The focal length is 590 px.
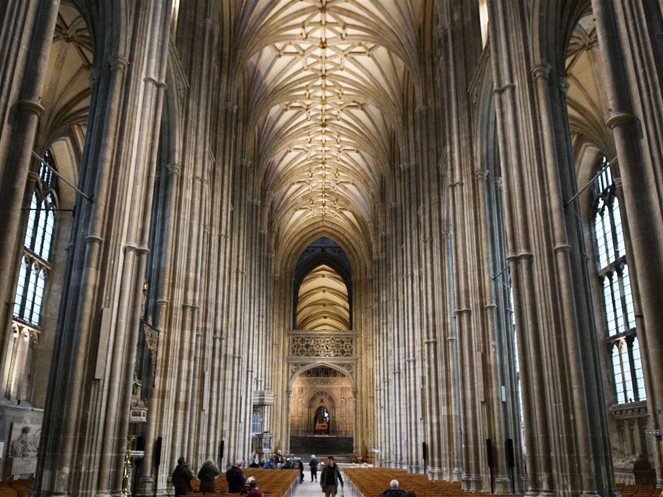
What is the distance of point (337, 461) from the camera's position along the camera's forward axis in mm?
47973

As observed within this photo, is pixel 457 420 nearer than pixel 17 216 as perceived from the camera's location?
No

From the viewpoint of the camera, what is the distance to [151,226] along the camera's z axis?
56.3ft

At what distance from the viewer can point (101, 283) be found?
11378 millimetres

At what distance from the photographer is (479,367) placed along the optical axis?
55.7 ft

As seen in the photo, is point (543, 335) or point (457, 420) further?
point (457, 420)

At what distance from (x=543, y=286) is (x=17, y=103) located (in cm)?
985

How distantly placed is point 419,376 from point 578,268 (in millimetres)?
16605

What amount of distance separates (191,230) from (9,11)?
11.2 meters

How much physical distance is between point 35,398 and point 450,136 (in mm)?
18555

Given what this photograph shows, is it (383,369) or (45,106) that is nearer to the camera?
(45,106)

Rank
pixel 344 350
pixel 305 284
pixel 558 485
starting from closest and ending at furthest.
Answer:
pixel 558 485
pixel 344 350
pixel 305 284

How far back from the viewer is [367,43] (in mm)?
31341

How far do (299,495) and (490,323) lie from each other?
10578mm

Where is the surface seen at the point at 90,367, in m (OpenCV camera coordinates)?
(-4.47, 2.21, 10.82)

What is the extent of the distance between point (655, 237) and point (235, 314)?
2300 centimetres

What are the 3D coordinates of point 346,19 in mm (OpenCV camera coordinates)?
(781, -11647, 29724)

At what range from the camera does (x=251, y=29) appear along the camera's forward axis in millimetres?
27633

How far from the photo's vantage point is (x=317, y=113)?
3871cm

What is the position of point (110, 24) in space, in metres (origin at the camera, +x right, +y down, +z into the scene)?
(-4.98, -5.04, 13.16)

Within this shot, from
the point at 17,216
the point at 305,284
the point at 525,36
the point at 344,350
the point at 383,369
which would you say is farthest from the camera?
the point at 305,284

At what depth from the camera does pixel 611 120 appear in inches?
323

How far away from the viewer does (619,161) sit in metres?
8.32
